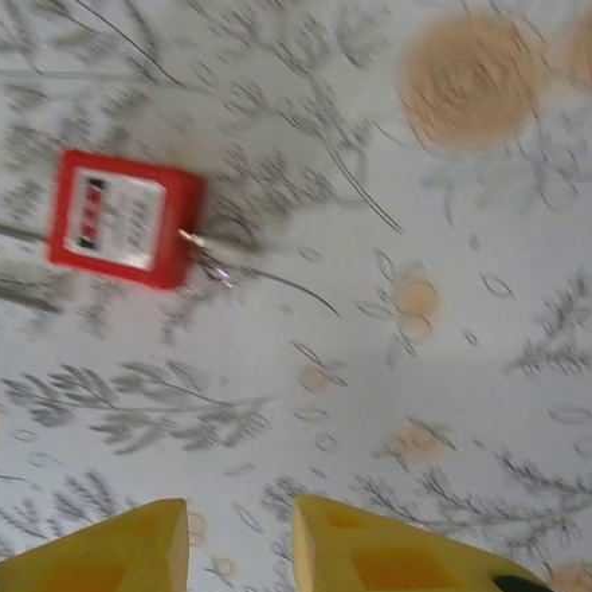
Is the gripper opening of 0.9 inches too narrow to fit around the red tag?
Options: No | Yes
Yes
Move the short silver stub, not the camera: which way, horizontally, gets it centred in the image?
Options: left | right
right
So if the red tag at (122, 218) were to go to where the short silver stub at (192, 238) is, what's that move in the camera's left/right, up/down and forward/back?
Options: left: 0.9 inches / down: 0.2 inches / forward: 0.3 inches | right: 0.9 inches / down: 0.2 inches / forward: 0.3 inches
right: 0.9 inches / down: 0.2 inches / forward: 0.3 inches
